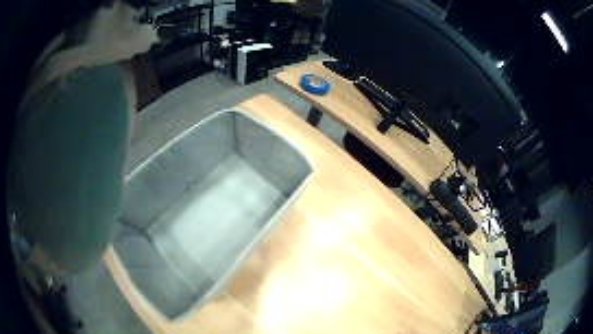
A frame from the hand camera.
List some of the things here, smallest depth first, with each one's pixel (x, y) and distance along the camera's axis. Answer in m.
- gray fabric storage bin: [192, 212]; 0.343 m
- black monitor stand: [393, 110]; 0.513 m
- blue tape roll: [315, 84]; 0.577 m

